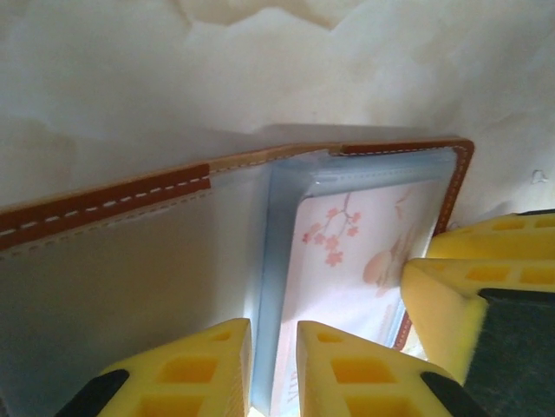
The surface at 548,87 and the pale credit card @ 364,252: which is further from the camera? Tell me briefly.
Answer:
The surface at 548,87 is farther.
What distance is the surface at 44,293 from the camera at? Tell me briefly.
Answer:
Roughly 7.5 cm from the viewpoint.
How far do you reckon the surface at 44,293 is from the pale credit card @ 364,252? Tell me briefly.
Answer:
Close to 8.6 cm.
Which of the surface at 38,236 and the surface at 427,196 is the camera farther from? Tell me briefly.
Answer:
the surface at 427,196
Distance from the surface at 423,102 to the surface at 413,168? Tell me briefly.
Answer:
Estimated: 2.1 cm.
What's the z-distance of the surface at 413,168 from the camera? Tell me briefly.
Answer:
The surface at 413,168 sits about 10.3 cm away.
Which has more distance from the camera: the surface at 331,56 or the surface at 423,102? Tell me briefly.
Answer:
The surface at 423,102 lies farther out.
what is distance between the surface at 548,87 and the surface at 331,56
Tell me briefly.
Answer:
Looks like 10.2 cm.
